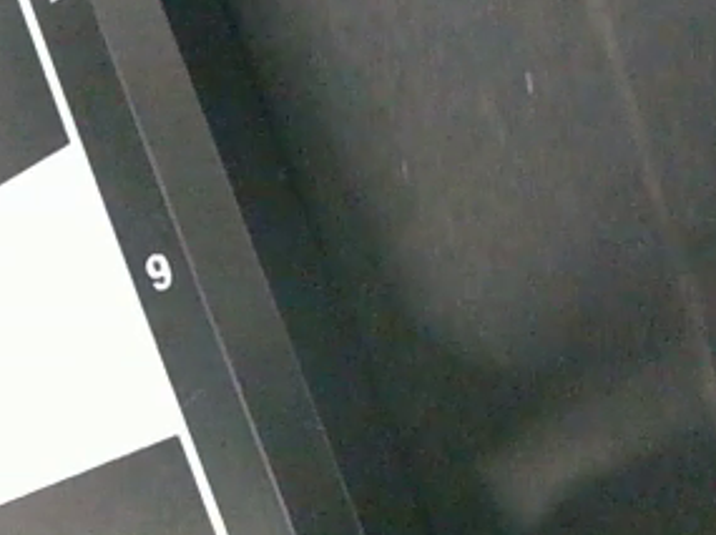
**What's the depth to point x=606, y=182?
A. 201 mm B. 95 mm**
B

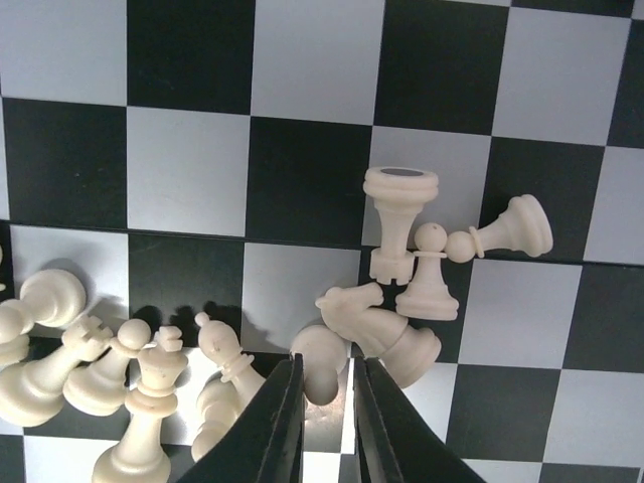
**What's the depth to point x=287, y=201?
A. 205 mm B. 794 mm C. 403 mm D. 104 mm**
D

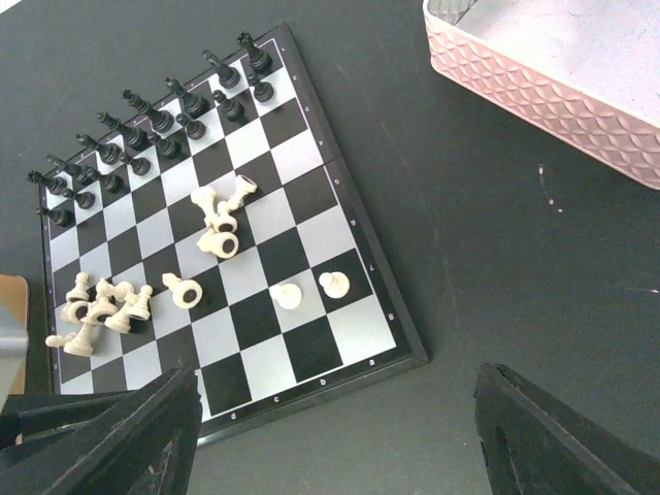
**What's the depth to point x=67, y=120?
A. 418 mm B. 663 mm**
A

